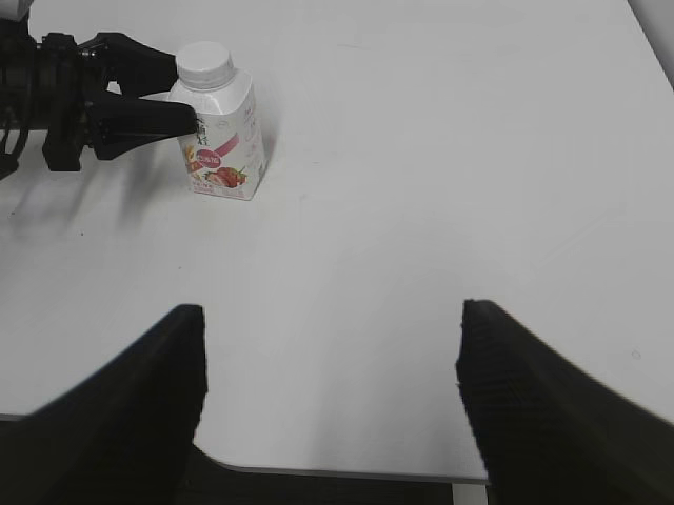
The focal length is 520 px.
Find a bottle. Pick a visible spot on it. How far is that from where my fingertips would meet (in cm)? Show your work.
Where the fingertips would meet: at (334, 341), depth ≈ 12.1 cm
Bottle: at (223, 135), depth ≈ 38.3 cm
Forward = object depth − fingertip depth = 38.3 − 12.1 = 26.2 cm
Right of the fingertips ≈ -8.4 cm
Down from the fingertips ≈ -9.8 cm
Straight-line distance = √(forward² + right² + down²) = √(26.2² + (-8.4)² + (-9.8)²) = 29.2 cm
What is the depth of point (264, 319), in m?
0.385
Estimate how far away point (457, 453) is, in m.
0.327
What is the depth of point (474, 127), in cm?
49.4
